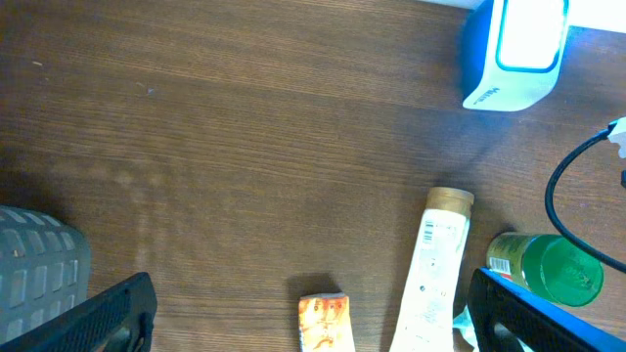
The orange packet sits 32.9 cm from the camera.
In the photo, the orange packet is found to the right of the gripper.
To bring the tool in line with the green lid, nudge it right.
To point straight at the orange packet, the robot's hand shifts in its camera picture down.
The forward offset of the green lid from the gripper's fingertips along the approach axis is 15.9 cm.
